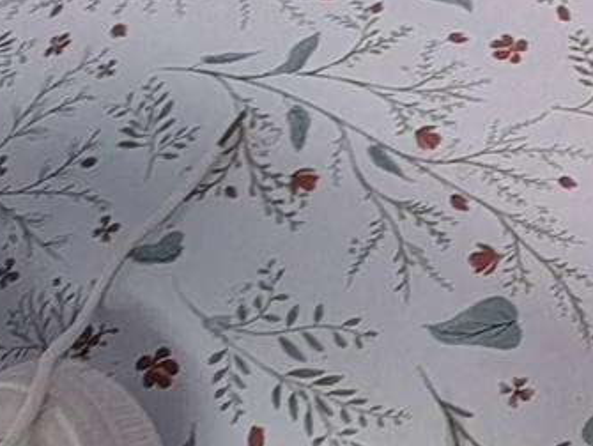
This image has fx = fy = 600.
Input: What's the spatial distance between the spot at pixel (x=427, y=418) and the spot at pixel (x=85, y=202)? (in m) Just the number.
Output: 0.173
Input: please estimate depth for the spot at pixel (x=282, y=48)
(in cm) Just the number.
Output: 27.5
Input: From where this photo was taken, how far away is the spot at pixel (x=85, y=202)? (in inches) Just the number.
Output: 10.3
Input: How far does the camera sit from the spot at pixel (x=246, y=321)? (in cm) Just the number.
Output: 22.3
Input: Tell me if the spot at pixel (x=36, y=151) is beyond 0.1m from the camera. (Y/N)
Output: Y
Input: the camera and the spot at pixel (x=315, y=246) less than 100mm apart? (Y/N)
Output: N
